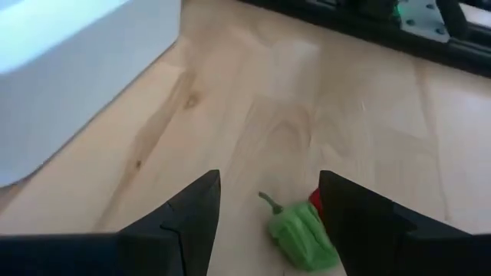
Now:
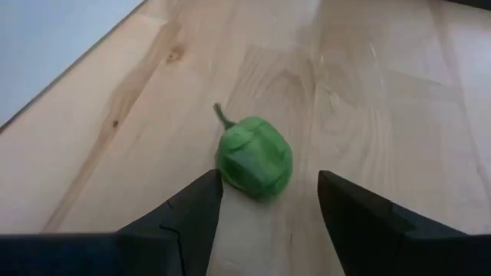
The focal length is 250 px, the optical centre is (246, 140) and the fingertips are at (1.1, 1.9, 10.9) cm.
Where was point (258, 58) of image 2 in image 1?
[262, 108]
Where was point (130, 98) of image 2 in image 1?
[151, 141]
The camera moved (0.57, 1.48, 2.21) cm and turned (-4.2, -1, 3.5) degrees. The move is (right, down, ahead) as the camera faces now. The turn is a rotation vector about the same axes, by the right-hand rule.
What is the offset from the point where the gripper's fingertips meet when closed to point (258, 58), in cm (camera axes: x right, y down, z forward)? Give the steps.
In image 1: (262, 108)
Lens distortion: small
With the camera's turn undone = (262, 108) rotated by (4.2, 1, -3.5) degrees = (264, 88)
Shift in y = 88 - 58 = 30 px
Pixels from centre = 88 - 140 = -52 px
Depth = (focal length · move down - pixels from centre · move ahead) / shift = (250 · 1.48 - (-52) · 2.21) / 30 = (370 - (-114.92)) / 30 = 484.92 / 30 = 16.2 cm
Right of the camera = (x - centre x) · depth / focal length = (258 - 246) · 16.2 / 250 = 0.8 cm
Down from the camera = (y - centre y) · depth / focal length = (58 - 140) · 16.2 / 250 = -5.3 cm
Offset = (right, down, depth) - fingertips = (0.8, -5.3, 16.2) - (1.1, 1.9, 10.9) = (-0.3, -7.2, 5.3) cm
Between the fingers? no
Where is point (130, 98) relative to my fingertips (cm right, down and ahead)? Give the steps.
In image 1: (151, 141)
Lens distortion: small
With the camera's turn undone = (151, 141) rotated by (4.2, 1, -3.5) degrees = (155, 128)
Shift in y = 128 - 98 = 30 px
Pixels from centre = 128 - 140 = -12 px
Depth = (focal length · move down - pixels from centre · move ahead) / shift = (250 · 1.48 - (-12) · 2.21) / 30 = (370 - (-26.52)) / 30 = 396.52 / 30 = 13.2 cm
Right of the camera = (x - centre x) · depth / focal length = (130 - 246) · 13.2 / 250 = -6.1 cm
Down from the camera = (y - centre y) · depth / focal length = (98 - 140) · 13.2 / 250 = -2.2 cm
Offset = (right, down, depth) - fingertips = (-6.1, -2.2, 13.2) - (1.1, 1.9, 10.9) = (-7.2, -4.1, 2.3) cm
Between the fingers? no
